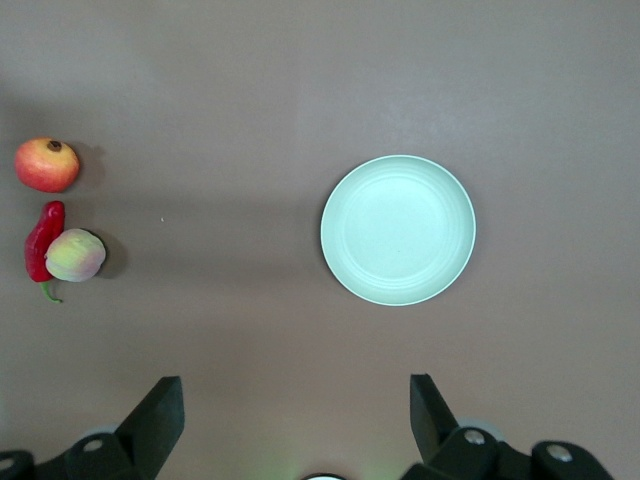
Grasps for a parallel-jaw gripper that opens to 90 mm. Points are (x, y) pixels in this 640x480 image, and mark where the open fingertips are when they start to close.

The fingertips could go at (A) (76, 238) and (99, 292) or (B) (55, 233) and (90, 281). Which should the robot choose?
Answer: B

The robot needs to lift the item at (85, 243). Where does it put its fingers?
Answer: [[64, 228], [90, 281]]

